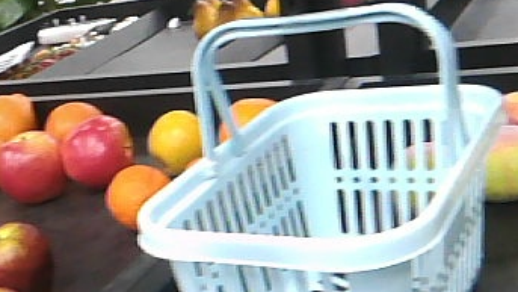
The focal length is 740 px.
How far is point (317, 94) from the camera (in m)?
0.66
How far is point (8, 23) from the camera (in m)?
2.81
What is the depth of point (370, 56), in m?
1.06
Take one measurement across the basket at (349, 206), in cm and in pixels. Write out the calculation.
Actual span ≈ 23.6 cm
Endpoints: (205, 157), (482, 252)
Apparent span = √((482 - 205)² + (252 - 157)²) = 293 px
